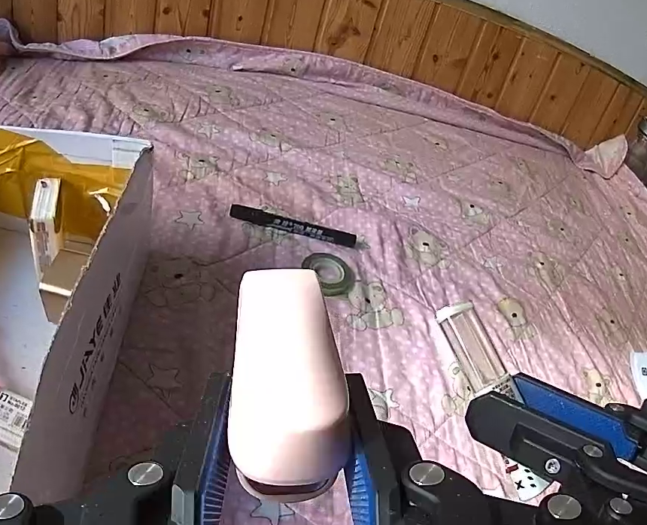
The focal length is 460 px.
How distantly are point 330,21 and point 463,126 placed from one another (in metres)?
0.310

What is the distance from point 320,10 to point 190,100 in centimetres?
27.1

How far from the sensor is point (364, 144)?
25.83 inches

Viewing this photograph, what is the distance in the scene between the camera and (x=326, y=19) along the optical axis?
2.270ft

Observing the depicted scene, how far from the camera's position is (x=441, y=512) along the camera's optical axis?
68 mm

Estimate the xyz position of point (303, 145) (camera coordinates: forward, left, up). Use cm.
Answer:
(61.3, 2.6, 15.8)

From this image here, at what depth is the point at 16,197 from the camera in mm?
351

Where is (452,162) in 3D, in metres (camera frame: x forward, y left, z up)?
(0.694, -0.203, 0.156)

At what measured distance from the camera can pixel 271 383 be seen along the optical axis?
0.086m

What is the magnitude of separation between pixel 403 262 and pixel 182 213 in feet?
0.777

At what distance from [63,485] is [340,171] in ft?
1.553

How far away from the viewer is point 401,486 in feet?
0.254

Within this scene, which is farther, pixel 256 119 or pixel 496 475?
pixel 256 119

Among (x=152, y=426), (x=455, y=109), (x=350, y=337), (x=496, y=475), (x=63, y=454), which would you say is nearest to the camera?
(x=63, y=454)

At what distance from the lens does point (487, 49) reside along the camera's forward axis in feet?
2.435

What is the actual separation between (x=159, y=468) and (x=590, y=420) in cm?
14.4

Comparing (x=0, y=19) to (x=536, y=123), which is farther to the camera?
(x=536, y=123)

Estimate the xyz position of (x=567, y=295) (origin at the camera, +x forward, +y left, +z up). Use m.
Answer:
(0.529, -0.311, -0.041)

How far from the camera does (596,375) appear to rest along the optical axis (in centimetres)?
43.9

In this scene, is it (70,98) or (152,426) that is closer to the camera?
(152,426)

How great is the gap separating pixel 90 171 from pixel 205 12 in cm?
46.2

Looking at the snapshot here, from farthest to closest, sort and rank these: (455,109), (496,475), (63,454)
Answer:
(455,109)
(496,475)
(63,454)

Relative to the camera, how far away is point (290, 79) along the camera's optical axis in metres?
0.734
